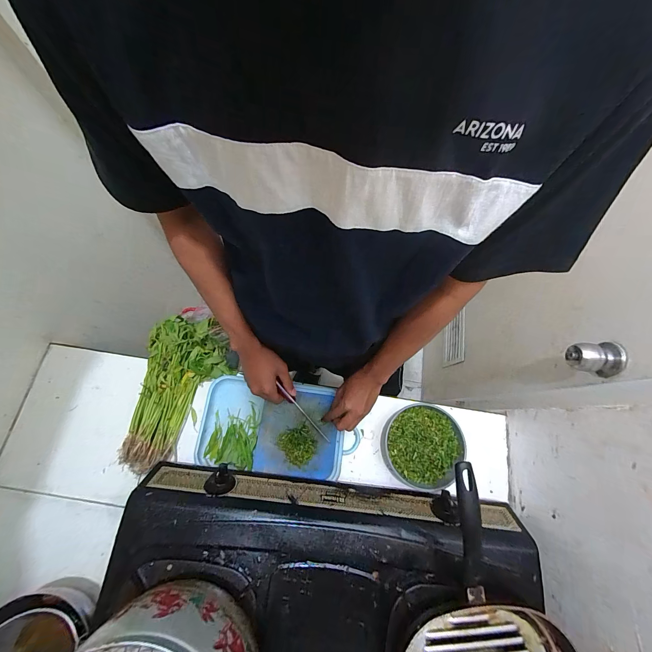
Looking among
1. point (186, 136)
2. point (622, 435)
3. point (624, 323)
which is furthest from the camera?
point (624, 323)

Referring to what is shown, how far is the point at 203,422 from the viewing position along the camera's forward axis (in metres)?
0.622

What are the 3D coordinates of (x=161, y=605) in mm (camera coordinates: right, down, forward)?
(-199, 337, 349)

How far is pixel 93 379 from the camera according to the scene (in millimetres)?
644

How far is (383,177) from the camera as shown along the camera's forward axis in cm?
20.2

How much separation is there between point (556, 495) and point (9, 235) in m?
1.141

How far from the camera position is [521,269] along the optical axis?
0.335 meters

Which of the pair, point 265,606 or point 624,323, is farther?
point 624,323

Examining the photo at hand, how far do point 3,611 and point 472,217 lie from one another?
2.863 ft

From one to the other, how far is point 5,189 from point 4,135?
0.094 meters

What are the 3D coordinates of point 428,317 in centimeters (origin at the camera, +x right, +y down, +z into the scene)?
(15.0, -1.2, 42.2)

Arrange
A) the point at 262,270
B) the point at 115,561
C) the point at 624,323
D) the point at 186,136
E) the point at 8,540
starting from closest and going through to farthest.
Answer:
the point at 186,136, the point at 262,270, the point at 115,561, the point at 624,323, the point at 8,540

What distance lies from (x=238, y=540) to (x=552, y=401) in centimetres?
69.2

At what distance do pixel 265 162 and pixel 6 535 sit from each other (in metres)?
0.871

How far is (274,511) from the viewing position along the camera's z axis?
1.628 ft

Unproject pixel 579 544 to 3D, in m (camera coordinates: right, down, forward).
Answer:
(0.394, 0.341, 0.450)

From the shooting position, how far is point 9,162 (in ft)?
1.798

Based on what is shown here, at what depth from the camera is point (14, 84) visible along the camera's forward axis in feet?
1.773

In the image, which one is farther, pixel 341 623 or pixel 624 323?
pixel 624 323

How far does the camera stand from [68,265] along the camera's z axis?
71.7 cm

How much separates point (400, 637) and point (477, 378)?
72.6cm

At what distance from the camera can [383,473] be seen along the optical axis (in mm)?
616
